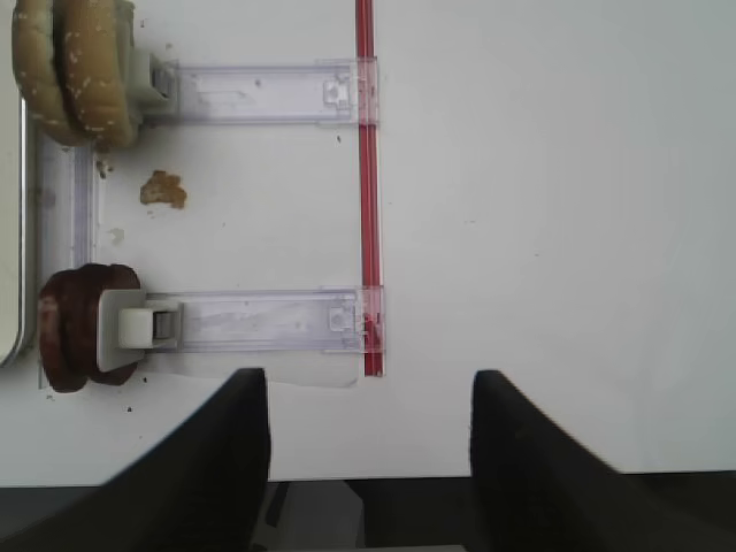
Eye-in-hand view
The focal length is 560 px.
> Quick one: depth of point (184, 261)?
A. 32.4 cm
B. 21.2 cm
A
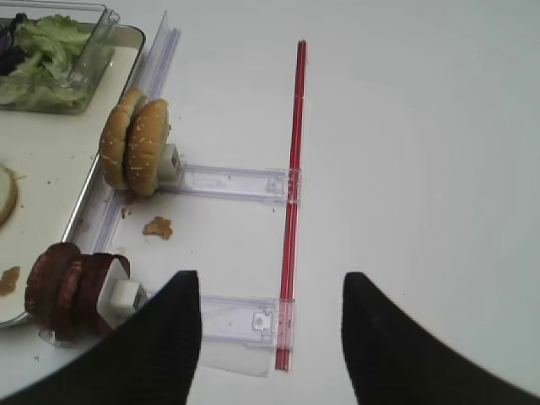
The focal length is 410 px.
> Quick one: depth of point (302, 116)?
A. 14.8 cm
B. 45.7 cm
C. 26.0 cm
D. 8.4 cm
B
